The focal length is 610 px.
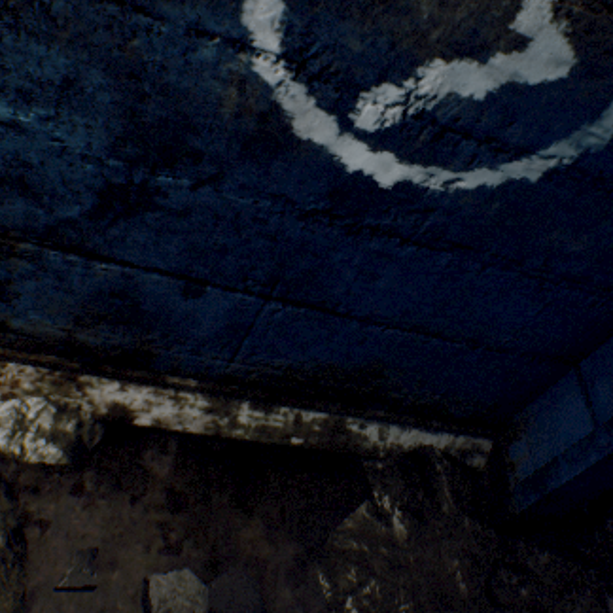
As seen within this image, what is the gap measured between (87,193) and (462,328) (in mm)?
1030

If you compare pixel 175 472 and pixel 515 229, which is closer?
pixel 515 229

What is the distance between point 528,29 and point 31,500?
165cm

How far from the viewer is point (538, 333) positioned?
1740mm

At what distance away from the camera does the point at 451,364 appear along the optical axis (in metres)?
1.86

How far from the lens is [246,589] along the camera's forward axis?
179cm

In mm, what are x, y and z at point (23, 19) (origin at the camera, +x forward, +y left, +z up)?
(1021, 463, 483)

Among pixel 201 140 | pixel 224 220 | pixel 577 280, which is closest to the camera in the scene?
pixel 201 140

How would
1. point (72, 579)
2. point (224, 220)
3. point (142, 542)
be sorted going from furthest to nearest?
point (142, 542)
point (72, 579)
point (224, 220)

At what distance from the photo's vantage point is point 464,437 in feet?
7.21

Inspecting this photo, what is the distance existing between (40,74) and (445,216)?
0.86m

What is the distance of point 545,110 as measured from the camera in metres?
1.12

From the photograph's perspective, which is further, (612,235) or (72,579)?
(72,579)

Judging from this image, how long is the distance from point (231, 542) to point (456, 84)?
1.41 m

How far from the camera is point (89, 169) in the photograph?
1274mm

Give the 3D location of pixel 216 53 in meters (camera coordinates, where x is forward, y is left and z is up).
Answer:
(1.06, 0.16, 0.45)

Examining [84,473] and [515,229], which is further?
[84,473]

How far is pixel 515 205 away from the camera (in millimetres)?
1333

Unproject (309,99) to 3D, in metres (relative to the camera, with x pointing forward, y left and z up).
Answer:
(1.12, -0.01, 0.40)

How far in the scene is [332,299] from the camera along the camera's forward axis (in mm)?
1611

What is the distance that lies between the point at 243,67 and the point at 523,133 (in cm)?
58

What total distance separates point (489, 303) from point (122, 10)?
1.13 meters

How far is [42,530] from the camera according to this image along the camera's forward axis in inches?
68.0
